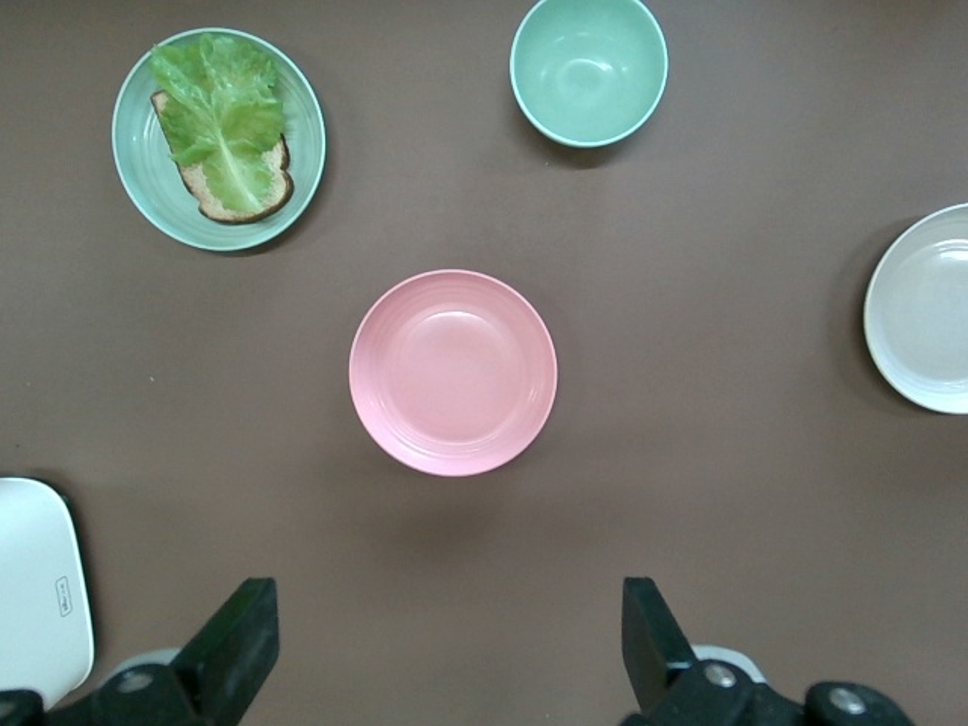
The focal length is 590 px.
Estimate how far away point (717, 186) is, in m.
0.556
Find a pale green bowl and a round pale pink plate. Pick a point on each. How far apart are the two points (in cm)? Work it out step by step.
Pale green bowl: pixel (590, 59), depth ≈ 53.2 cm
Round pale pink plate: pixel (451, 359), depth ≈ 57.6 cm
Difference across the image ≈ 30.2 cm
Depth difference = 57.6 − 53.2 = 4.4 cm
Total distance = √(difference across the image² + depth difference²) = √(30.2² + 4.4²) = 30.5 cm
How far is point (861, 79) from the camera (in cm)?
54.2
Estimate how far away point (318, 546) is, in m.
0.603
